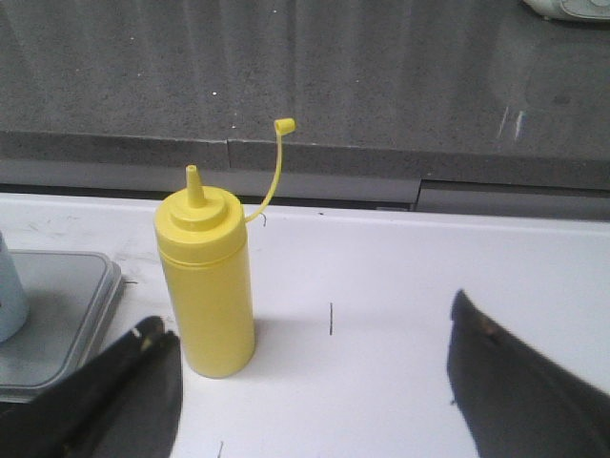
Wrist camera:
1. Estimate how much forward motion is left before the fingertips draw even with the yellow bottle. In centimetres, please. Digits only.
18.1
2. The yellow bottle sits on which side of the fingers, left or right?
left
